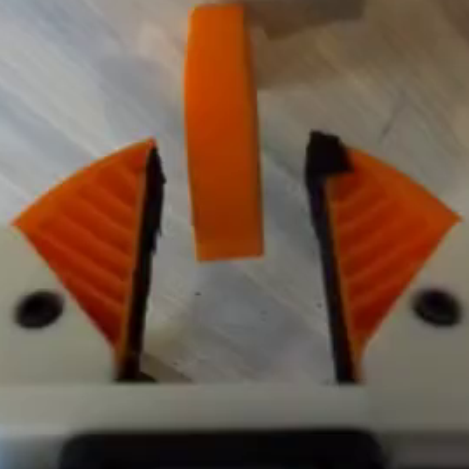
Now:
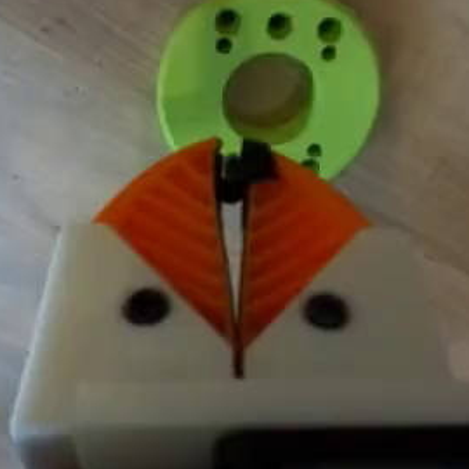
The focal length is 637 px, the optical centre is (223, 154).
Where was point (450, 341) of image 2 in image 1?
[398, 110]
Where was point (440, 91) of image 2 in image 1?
out of view
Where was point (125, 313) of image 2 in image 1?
on the gripper
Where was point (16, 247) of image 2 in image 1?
out of view
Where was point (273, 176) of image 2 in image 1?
on the gripper
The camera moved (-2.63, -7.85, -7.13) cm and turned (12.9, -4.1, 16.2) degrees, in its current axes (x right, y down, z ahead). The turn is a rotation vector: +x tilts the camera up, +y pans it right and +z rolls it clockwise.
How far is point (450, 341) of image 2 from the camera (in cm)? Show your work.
Same point in image 1: (398, 110)
Lens distortion: small
With the camera's turn undone = (398, 110) rotated by (-12.9, 4.1, -16.2) degrees = (448, 198)
Shift in y = 198 - 341 = -143 px
Pixels from centre = 198 - 154 = 44 px
Depth = (focal length * move down - pixels from centre * move ahead) / shift = (637 * (-7.85) - 44 * (-7.13)) / (-143) = (-5000.45 - (-313.72)) / (-143) = -4686.73 / (-143) = 32.8 cm
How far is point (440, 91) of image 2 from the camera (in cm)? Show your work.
Same point in image 1: out of view, so can't triangulate
Depth by eye: about 27.8 cm
